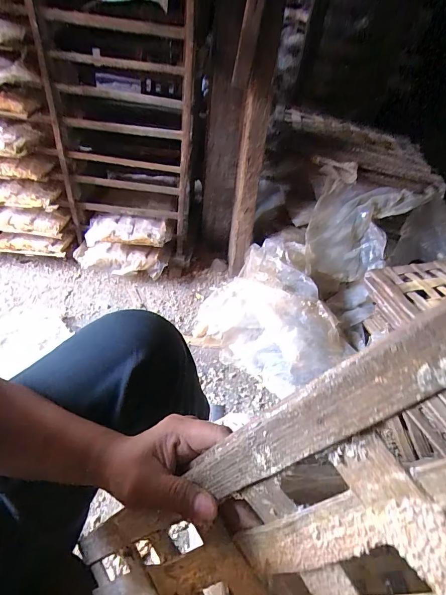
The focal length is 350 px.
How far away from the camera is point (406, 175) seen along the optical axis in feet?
3.656

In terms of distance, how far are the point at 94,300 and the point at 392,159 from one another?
105.4 centimetres

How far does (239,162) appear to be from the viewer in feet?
3.517

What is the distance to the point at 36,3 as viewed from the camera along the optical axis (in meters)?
0.791

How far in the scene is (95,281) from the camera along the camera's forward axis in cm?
120.8

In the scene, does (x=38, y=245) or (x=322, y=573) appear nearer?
(x=322, y=573)

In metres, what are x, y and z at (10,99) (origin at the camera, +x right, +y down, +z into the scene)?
(-0.518, -0.482, 0.860)

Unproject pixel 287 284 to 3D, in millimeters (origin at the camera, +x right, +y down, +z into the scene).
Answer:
(190, -38, 1049)

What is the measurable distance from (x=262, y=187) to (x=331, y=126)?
31.1 centimetres

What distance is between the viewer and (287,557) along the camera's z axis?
208 mm

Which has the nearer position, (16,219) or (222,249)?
(16,219)

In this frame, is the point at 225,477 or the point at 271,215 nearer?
the point at 225,477

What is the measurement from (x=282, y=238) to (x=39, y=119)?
79.7 centimetres

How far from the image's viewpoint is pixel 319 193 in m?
1.146

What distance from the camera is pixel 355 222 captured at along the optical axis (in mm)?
1194

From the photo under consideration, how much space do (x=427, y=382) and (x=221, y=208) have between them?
119.3 centimetres

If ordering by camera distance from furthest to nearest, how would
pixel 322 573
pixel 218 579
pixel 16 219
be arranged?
pixel 16 219
pixel 218 579
pixel 322 573

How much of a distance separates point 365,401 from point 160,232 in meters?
1.072

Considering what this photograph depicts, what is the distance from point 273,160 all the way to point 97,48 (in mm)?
564

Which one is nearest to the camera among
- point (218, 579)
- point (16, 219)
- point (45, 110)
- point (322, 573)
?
point (322, 573)

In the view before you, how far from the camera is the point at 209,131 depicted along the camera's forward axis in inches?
41.44

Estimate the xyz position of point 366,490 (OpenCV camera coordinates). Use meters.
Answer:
(0.069, 0.093, 0.170)

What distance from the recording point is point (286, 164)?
3.584ft
